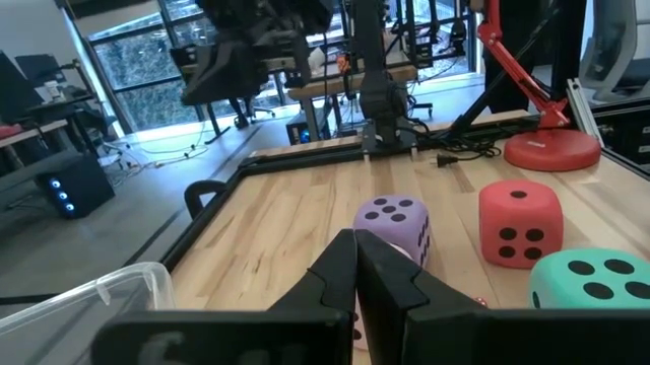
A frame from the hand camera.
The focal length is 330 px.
Weighing the point at (155, 40) against the point at (155, 189) for camera distance, the nearer is the point at (155, 189).
Weighing the point at (167, 163) against the point at (452, 167) for camera distance, the nearer is the point at (452, 167).
Weighing the point at (370, 38) against the point at (498, 320) for camera distance, the nearer is the point at (498, 320).
The 3D distance between the point at (452, 167) and the point at (483, 101) comes to 18 centimeters.
The distance separating the point at (155, 189) and the point at (167, 163) is roughly 88 centimeters.
The z-distance from the camera to the point at (483, 101) is 69 centimeters.
